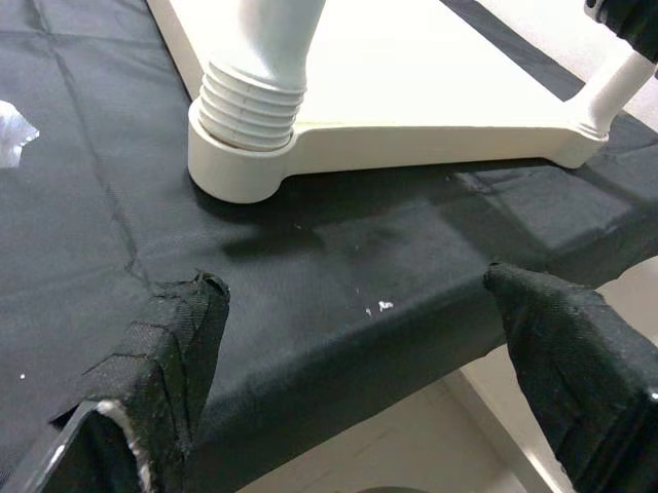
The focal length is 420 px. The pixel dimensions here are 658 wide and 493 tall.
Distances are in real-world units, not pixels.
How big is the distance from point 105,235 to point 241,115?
75 millimetres

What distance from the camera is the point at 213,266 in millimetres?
178

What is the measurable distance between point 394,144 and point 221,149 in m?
0.114

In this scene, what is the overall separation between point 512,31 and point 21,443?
728 mm

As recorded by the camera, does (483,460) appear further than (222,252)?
Yes

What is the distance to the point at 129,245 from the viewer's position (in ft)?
0.558

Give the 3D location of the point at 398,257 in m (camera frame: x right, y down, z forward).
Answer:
(0.033, 0.005, 0.223)

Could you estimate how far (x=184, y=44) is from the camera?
0.796ft

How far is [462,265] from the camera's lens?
236mm

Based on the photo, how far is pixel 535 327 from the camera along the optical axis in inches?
3.31

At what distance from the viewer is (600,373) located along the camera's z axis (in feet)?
0.218

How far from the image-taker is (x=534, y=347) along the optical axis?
8.4 cm

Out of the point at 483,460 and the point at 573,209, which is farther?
the point at 483,460

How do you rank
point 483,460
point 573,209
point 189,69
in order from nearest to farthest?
point 189,69, point 573,209, point 483,460

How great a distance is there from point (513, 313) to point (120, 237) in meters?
0.152

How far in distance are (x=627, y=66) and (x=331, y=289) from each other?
0.330 metres

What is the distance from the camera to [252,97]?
6.79 inches

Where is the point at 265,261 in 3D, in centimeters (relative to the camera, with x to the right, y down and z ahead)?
(-3.2, 0.6, 18.9)

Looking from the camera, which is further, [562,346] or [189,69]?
[189,69]

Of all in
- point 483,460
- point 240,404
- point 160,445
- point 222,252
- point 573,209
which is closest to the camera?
point 160,445

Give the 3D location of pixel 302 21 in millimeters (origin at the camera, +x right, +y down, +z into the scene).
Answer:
(-13, -88, 161)

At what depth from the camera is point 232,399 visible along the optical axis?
14.8 cm
